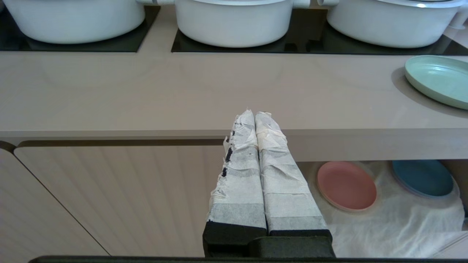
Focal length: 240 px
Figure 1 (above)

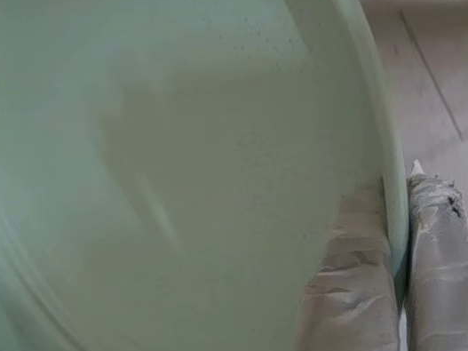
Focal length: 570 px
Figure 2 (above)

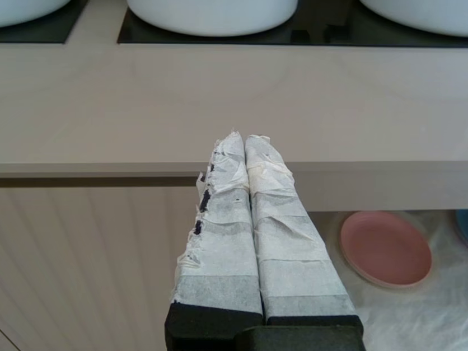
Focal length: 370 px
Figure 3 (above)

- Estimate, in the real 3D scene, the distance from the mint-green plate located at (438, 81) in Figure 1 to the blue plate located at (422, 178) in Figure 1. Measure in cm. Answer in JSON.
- {"answer_cm": 44.6}
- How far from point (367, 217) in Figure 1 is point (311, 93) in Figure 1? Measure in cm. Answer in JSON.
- {"answer_cm": 51.1}
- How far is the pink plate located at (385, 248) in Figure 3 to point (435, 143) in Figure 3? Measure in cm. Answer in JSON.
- {"answer_cm": 44.8}
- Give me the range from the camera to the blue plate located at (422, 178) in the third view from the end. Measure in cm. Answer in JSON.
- {"answer_cm": 82.3}
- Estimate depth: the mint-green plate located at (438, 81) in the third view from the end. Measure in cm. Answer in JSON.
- {"answer_cm": 53.1}
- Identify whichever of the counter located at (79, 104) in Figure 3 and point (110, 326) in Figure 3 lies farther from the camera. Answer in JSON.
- {"answer": "point (110, 326) in Figure 3"}
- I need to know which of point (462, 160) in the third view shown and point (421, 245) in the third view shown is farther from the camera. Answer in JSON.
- {"answer": "point (421, 245) in the third view shown"}
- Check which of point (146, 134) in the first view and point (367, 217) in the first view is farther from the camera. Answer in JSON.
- {"answer": "point (367, 217) in the first view"}
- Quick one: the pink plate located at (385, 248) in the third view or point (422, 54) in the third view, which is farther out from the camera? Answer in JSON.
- {"answer": "pink plate located at (385, 248) in the third view"}
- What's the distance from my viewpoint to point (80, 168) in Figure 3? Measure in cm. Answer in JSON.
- {"answer_cm": 38.5}
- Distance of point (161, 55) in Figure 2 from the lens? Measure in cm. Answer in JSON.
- {"answer_cm": 17.6}
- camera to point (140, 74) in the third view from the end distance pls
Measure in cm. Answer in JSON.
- {"answer_cm": 51.1}
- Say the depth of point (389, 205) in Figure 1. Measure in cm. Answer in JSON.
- {"answer_cm": 77.2}
